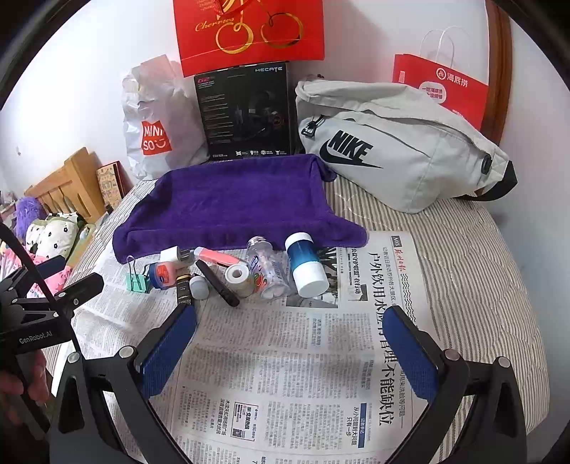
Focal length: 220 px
Given the surface at x=364, y=220 and the surface at x=263, y=363, return the one closer to the camera.
The surface at x=263, y=363 is in front.
Distance of the surface at x=369, y=76 from the lens?
Approximately 382mm.
What's the camera depth reading for the surface at x=331, y=169?
Roughly 424mm from the viewpoint.
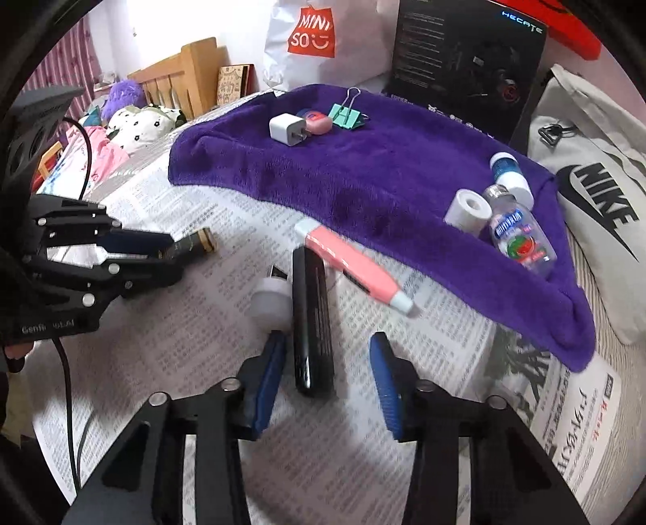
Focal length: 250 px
Given the surface at x=358, y=108 and the surface at x=184, y=119, return the one closer to the camera.
The surface at x=358, y=108 is in front.
Distance of the surface at x=219, y=452 from the lens?
Approximately 47mm.
What's the camera depth reading for the surface at x=149, y=362?
Roughly 107mm from the viewpoint.
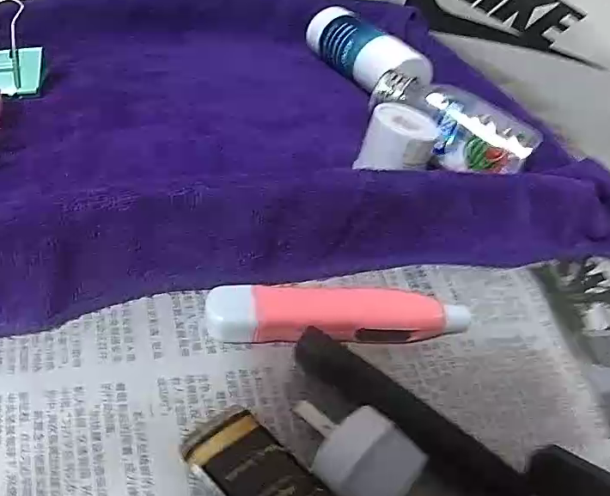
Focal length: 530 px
Given the surface at x=70, y=356 and the surface at x=461, y=27, return the one closer to the camera.
The surface at x=70, y=356 is in front.
Distance of the surface at x=82, y=339 from the lens?
Approximately 143mm.
What's the camera depth reading for the surface at x=180, y=286?
Roughly 162mm from the viewpoint.
